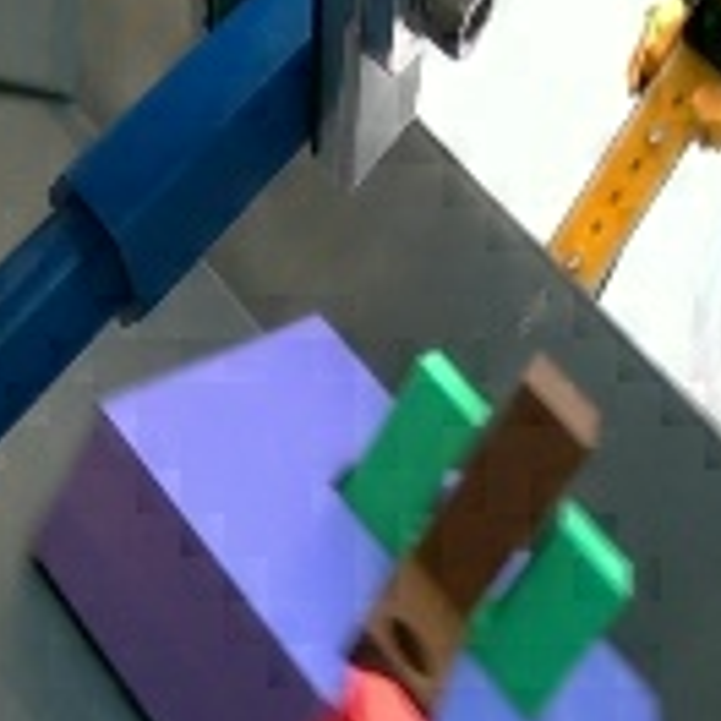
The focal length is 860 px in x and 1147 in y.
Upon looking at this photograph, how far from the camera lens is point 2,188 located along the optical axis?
444 millimetres

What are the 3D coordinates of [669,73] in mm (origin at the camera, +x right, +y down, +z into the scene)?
(199, -141, 568)

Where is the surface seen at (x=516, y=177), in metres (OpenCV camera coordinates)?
(0.113, -0.102, 0.638)

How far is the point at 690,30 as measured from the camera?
0.555 m

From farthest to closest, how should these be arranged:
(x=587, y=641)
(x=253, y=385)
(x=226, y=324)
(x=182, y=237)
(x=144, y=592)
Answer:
(x=226, y=324) > (x=253, y=385) > (x=587, y=641) > (x=144, y=592) > (x=182, y=237)

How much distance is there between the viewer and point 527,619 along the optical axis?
348 mm

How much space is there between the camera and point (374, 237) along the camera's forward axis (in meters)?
0.568

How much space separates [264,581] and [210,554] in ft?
0.068

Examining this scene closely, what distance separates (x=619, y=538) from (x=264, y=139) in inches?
18.20

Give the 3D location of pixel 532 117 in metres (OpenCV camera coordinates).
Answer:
(0.125, -0.135, 0.636)

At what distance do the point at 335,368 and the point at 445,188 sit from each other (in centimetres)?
15.3

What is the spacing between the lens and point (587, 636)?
1.124 feet

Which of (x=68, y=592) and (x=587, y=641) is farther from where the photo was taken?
(x=587, y=641)

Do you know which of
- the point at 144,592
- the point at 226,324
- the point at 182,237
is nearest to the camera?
the point at 182,237

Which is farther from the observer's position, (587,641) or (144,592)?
(587,641)

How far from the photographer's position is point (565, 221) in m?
0.600

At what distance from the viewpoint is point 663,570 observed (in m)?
0.542

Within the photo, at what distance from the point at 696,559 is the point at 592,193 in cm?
18.4

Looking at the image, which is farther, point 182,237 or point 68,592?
point 68,592

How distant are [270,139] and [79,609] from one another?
0.651 ft

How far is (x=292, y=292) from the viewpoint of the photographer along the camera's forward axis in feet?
1.887

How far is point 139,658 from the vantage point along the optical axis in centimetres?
28.3

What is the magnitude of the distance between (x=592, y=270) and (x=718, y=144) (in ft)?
0.319
